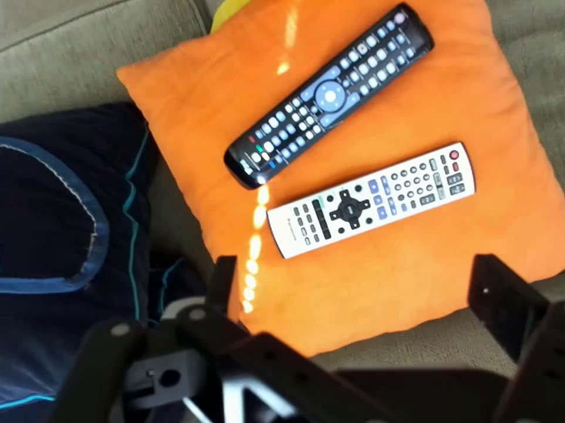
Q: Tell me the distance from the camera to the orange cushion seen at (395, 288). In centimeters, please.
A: That's 42.9 centimeters.
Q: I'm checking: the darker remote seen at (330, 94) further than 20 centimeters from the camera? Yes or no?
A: yes
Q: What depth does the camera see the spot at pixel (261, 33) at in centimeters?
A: Roughly 41.2 centimeters from the viewpoint.
